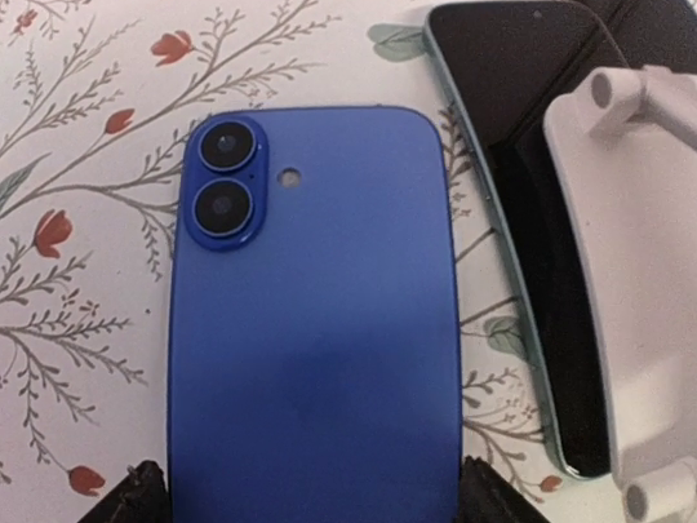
**Question:** Is the gripper going to be short of the white stand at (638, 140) even after moving 24 millimeters in the direction it points?
**Answer:** Yes.

**Question:** State the distance between the gripper fingertips and the blue phone. I need it in millimeters. A rough figure will do.
**Answer:** 29 millimeters.

**Question:** Check: the white stand lies to the left of the end effector?
**Answer:** No.

**Question:** For the white stand, give the up-or-down offset from the gripper's boresight in the wrist image. I need it in millimeters. A rough figure will do.
**Answer:** 77 millimeters up.

